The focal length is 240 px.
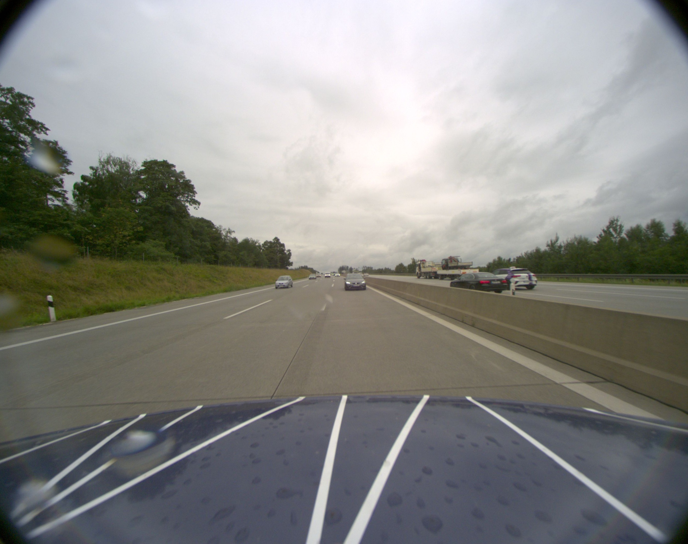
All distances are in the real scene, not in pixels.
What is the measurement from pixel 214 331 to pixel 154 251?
30652 millimetres

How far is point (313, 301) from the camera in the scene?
1426cm

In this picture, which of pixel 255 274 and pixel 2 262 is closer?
pixel 2 262

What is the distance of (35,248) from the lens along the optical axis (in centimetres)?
2166

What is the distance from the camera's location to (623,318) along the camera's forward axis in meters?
7.48

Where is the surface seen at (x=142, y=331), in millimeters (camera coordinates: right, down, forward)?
(-6620, 1834, 7887)

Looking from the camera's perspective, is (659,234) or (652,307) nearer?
(652,307)

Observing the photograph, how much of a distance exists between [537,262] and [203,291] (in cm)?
8126

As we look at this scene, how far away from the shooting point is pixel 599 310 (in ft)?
29.2

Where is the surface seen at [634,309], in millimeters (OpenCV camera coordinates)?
(10585, 1281, 8851)

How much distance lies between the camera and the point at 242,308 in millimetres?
12226

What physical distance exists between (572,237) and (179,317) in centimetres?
8480

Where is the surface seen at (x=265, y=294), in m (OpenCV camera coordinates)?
(-6.89, 1.67, 20.68)

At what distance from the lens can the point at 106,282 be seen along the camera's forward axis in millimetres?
17456

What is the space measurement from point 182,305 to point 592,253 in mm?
77091

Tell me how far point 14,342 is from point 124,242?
36866mm

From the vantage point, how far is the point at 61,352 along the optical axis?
584 centimetres

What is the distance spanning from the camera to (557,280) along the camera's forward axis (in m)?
13.7

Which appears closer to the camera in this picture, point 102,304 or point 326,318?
point 326,318

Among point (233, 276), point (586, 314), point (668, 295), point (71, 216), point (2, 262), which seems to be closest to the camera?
point (586, 314)

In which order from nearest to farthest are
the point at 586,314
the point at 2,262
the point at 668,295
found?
1. the point at 586,314
2. the point at 668,295
3. the point at 2,262

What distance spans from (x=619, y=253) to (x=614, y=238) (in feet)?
35.6

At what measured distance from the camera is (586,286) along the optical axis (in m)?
18.3
